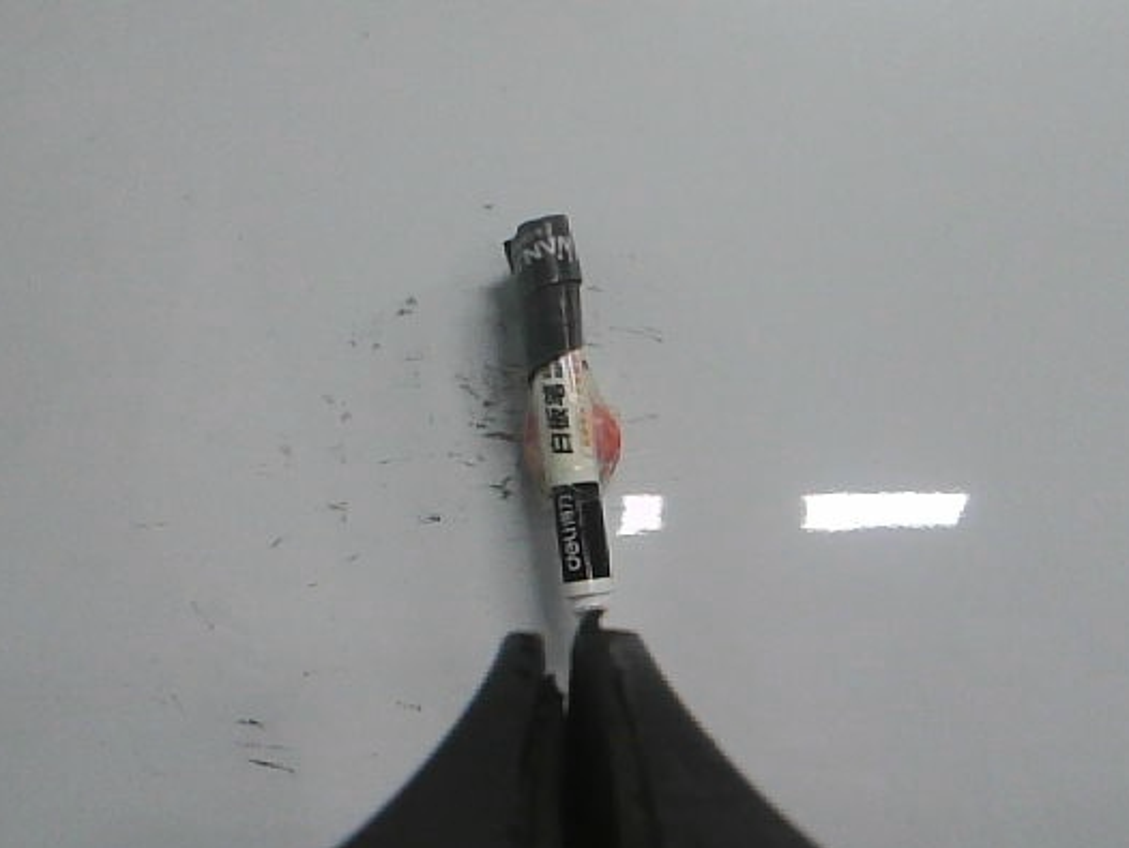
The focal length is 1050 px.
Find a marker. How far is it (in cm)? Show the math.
Position in the image: (572, 430)
Endpoints: (523, 227), (609, 594)
Size in the image = sqrt((609 - 523)^2 + (594 - 227)^2) = 377 px
Physical size: about 10.9 cm
Distance from the camera = focal length * physical size / size in the image = 1050 * 10.9 / 377 = 30.4 cm
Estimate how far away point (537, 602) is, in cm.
32.3
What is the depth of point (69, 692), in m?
0.317
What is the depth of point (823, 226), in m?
0.338
